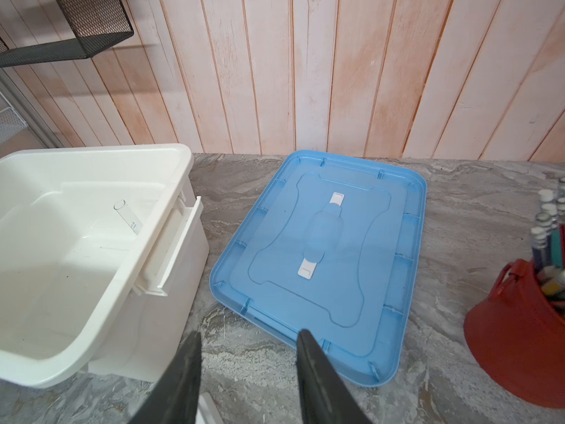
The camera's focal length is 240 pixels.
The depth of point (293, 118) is 47.2 centimeters.
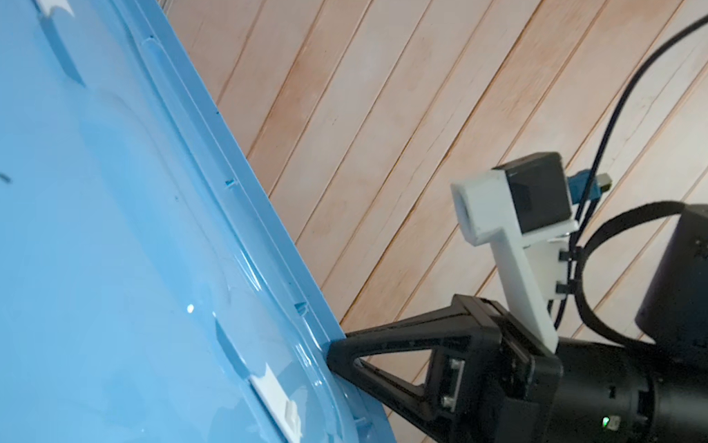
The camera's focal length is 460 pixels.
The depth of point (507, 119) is 68.9 centimeters.
